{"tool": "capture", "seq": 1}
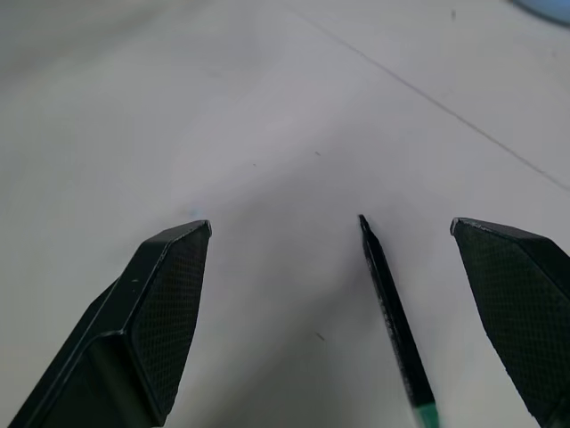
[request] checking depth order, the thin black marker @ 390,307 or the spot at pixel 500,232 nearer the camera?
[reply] spot at pixel 500,232
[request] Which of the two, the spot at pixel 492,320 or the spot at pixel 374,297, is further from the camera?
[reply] spot at pixel 374,297
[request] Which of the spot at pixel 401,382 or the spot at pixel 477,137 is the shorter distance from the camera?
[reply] spot at pixel 401,382
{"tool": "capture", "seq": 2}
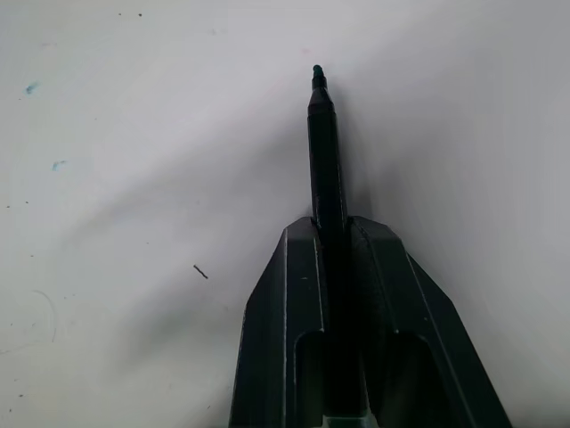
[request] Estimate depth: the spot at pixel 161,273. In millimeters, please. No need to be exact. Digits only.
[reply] 110
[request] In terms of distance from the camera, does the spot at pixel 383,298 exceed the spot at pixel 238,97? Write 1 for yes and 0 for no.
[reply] 0
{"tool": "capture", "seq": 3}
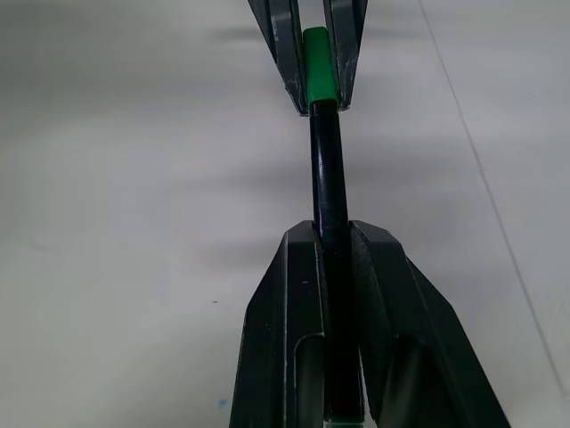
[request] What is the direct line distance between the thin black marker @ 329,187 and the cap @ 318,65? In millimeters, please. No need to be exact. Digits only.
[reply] 41
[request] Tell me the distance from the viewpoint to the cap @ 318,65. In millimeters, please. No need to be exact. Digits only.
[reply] 107
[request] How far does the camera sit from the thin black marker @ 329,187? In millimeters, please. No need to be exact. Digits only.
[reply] 95
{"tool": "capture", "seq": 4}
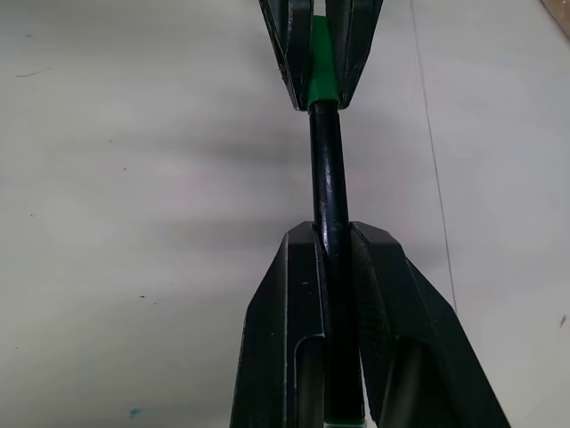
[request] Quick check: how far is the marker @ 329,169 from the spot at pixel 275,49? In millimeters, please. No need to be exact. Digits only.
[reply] 41
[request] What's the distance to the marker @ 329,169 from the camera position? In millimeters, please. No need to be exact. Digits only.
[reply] 99
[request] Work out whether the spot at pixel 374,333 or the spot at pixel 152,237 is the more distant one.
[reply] spot at pixel 152,237
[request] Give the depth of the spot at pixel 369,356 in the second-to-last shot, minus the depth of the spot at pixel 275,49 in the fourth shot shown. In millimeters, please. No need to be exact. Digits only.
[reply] -37
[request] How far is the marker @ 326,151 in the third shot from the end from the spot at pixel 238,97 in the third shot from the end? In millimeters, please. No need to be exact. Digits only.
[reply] 40
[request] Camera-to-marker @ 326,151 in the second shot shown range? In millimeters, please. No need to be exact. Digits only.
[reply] 96
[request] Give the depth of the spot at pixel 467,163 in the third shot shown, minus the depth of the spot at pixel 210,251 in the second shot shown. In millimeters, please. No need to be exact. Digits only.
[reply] 163
